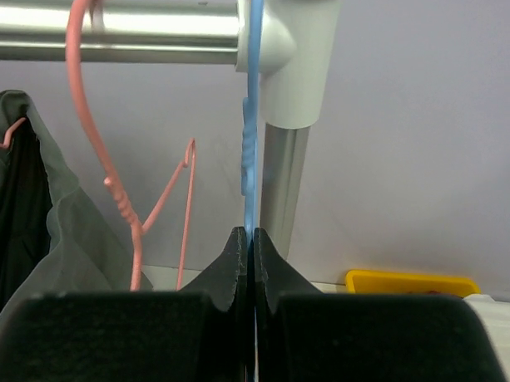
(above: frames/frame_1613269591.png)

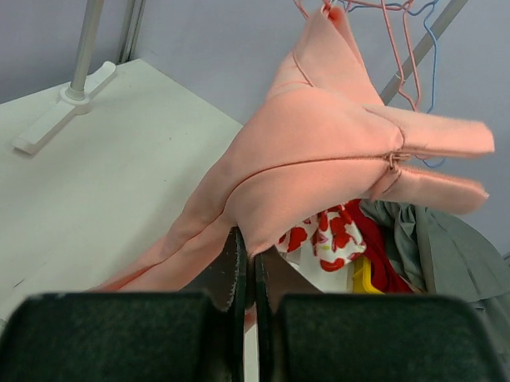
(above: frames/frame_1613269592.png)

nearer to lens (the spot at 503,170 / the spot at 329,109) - The spot at 329,109
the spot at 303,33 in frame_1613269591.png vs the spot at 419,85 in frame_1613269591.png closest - The spot at 303,33 in frame_1613269591.png
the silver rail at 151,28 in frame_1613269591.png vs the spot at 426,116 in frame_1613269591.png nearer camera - The silver rail at 151,28 in frame_1613269591.png
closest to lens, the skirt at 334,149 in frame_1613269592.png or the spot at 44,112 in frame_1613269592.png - The skirt at 334,149 in frame_1613269592.png
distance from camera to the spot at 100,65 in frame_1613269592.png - 33.4 inches
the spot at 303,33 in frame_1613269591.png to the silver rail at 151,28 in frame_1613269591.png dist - 1.9 inches
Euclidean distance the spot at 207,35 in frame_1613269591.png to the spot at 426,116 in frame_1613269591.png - 14.1 inches
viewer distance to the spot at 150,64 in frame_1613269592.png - 36.2 inches
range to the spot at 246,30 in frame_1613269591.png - 4.1 inches
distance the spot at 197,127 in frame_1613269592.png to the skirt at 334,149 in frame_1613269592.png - 29.1 inches
